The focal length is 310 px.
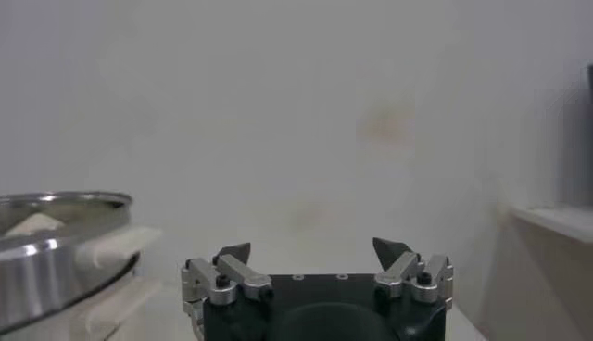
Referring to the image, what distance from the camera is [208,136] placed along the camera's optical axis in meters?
0.605

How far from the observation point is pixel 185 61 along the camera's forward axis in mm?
593

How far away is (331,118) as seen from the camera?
1.937ft

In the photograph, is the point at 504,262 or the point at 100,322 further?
the point at 504,262

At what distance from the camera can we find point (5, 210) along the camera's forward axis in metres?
0.430

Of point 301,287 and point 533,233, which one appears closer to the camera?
point 301,287

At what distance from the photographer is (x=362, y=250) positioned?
24.43 inches

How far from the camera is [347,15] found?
1.865 ft

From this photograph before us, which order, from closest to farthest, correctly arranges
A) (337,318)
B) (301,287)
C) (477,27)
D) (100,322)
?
(337,318)
(301,287)
(100,322)
(477,27)

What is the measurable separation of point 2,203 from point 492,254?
833 mm

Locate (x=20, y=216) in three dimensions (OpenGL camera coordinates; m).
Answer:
(-0.397, -0.060, -0.433)

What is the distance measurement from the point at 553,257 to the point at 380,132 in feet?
1.381

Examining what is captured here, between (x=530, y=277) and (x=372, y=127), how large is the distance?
1.449 feet

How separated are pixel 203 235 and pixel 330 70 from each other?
0.414 m

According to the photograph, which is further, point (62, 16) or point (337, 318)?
point (62, 16)

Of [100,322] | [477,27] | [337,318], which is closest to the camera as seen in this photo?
[337,318]

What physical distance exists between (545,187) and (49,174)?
99.6 centimetres

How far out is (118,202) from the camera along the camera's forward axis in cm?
42.3

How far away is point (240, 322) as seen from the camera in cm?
12.8

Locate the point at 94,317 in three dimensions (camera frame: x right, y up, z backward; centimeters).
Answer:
(-18.7, -13.0, -27.6)

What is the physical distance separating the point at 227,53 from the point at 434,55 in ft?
1.278

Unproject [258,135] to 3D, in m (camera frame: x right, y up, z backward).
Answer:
(-0.082, 0.075, -0.600)

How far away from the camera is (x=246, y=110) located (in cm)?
59.6
